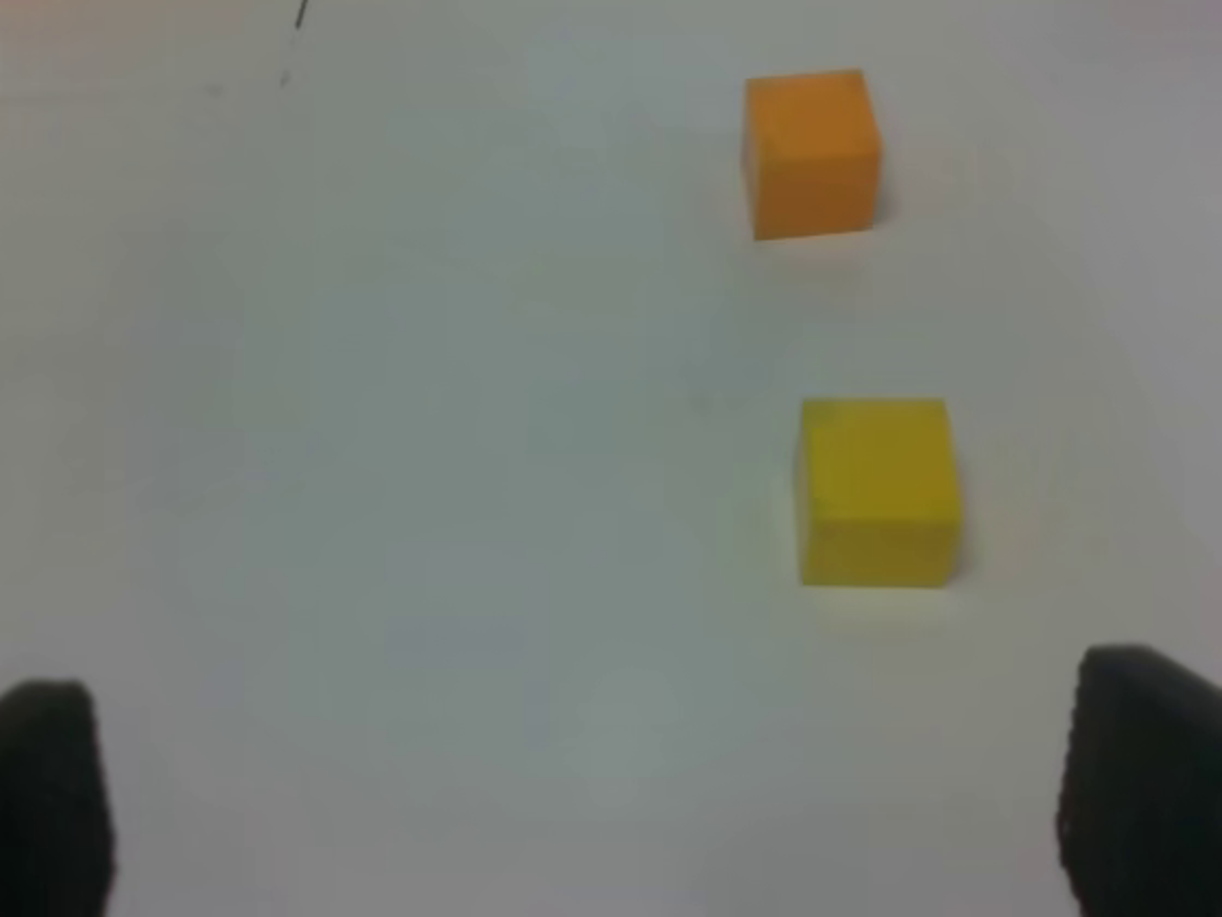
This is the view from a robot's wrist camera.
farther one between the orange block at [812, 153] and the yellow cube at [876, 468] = The orange block
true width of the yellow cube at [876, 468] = 4cm
